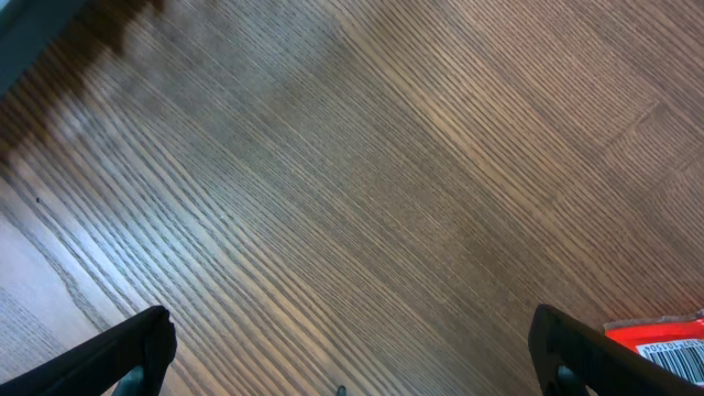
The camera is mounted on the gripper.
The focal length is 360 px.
What distance is the red packet at (x=666, y=339) from the robot's fingertips? (in cm) -> about 21.7 cm
